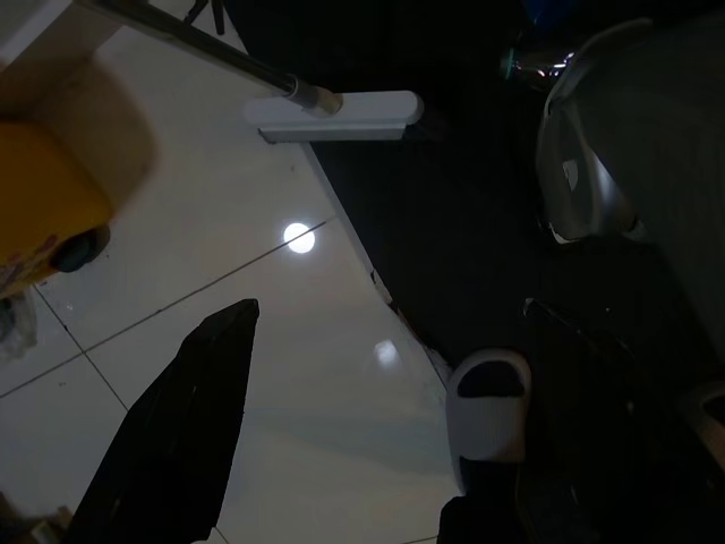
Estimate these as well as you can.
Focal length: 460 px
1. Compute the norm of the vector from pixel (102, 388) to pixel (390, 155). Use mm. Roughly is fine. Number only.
639
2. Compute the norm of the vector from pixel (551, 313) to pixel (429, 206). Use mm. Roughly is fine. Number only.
486
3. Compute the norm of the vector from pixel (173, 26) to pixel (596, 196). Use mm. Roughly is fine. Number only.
248
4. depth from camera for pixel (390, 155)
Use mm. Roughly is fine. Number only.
573
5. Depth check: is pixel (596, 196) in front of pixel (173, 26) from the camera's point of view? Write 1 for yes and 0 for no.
1
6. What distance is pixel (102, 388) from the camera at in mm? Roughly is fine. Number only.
795
